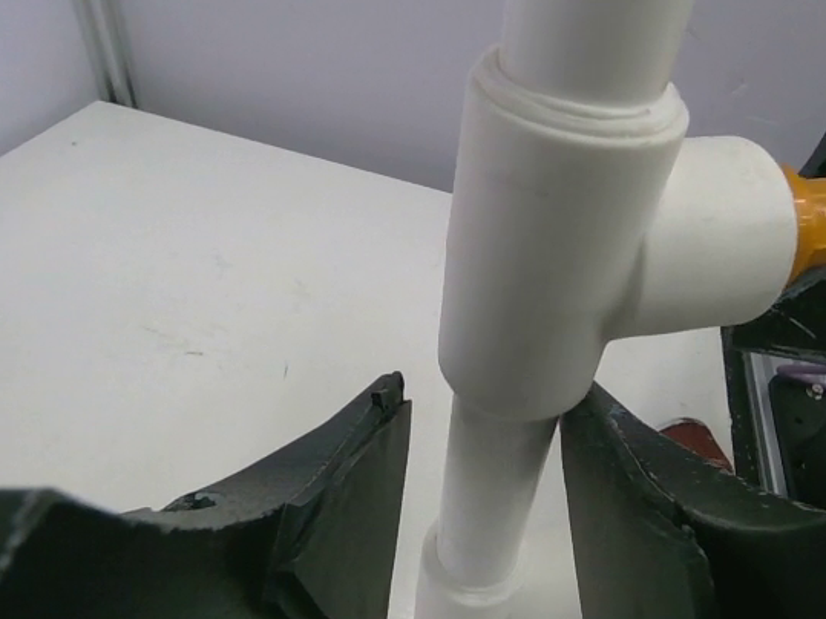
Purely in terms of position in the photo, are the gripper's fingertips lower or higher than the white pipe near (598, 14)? lower
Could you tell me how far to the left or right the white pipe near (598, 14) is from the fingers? right: 1.4 centimeters
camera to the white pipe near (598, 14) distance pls 7.9 centimeters
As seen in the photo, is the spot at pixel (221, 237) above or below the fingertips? above
